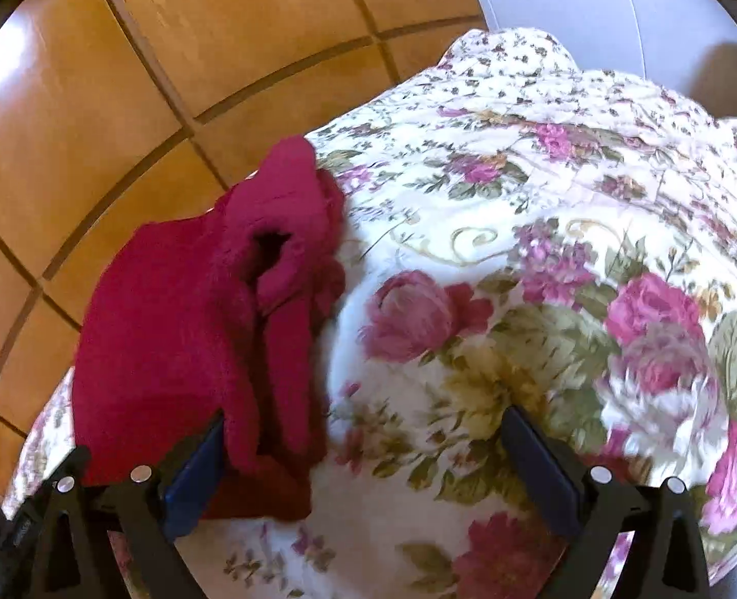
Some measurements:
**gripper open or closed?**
Open, fingers wide apart

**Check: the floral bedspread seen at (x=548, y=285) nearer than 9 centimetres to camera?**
no

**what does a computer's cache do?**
It keeps recently or often used data close at hand so it can be fetched faster.

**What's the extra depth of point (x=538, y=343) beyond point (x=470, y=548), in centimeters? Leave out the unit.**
4.3

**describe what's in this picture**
A two-fingered gripper is over a white fabric printed with pink flowers, with a folded red cloth on the left and a tan panelled surface with dark lines behind it.

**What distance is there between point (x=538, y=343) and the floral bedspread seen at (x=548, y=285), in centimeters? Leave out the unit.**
3.5

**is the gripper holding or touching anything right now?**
The gripper isn't holding anything, though its left finger is right up against the red cloth and may be touching it.

